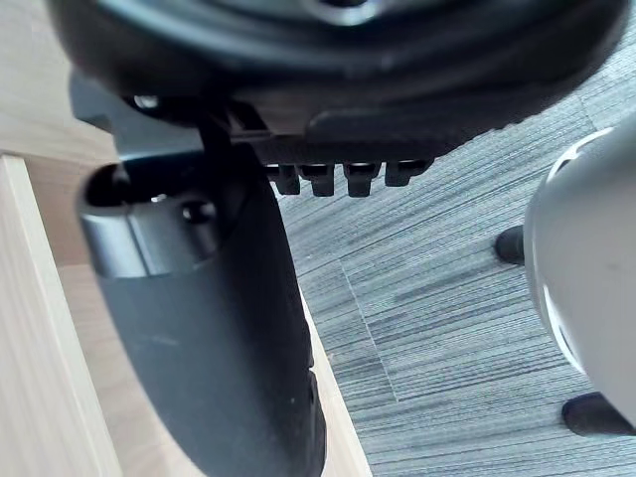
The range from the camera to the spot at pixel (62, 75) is 24.1 centimeters.
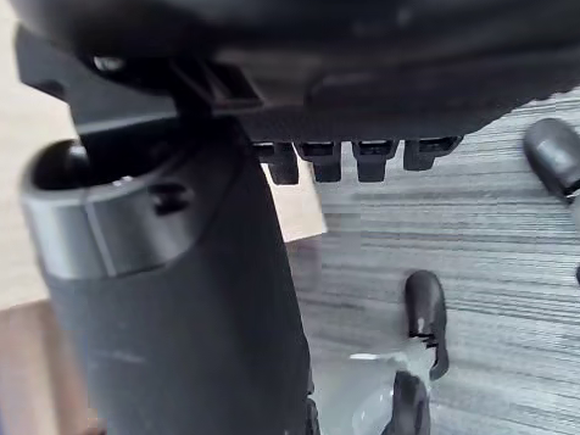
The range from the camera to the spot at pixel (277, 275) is 7.1 centimeters.
